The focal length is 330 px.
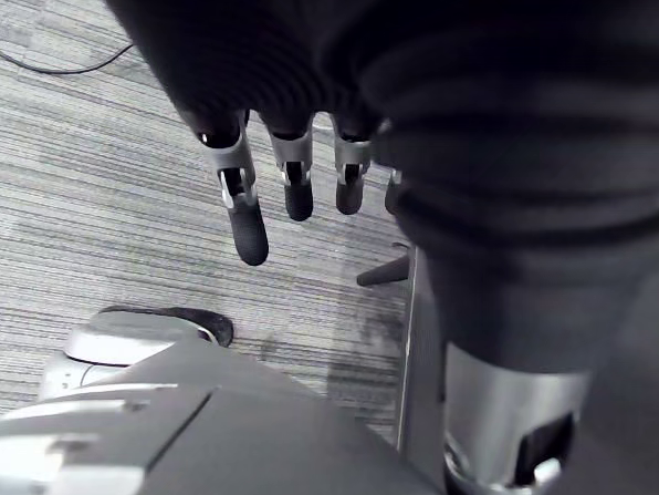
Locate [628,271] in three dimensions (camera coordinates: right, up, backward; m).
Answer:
(0.044, -0.004, -0.048)

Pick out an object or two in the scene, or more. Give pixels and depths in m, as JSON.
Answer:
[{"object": "grey floor", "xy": [106, 175], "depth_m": 0.522}]

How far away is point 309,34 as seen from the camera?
6.4 centimetres

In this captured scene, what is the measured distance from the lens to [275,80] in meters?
0.085

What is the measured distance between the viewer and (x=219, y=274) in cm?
54.9

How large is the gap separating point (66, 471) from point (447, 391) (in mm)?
92

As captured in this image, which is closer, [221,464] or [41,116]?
[221,464]

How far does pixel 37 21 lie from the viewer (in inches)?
20.45

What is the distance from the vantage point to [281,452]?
0.093m

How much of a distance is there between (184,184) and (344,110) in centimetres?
52.3

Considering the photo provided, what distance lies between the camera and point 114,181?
524mm

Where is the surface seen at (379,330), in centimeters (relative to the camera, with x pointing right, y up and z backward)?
(9.4, -15.4, -61.5)

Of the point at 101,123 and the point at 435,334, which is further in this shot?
the point at 101,123

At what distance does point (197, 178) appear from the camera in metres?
0.558

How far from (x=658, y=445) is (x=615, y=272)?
0.185 m

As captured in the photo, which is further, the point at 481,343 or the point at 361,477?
the point at 361,477

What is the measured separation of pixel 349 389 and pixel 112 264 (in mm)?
432

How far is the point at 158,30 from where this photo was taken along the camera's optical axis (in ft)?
0.237
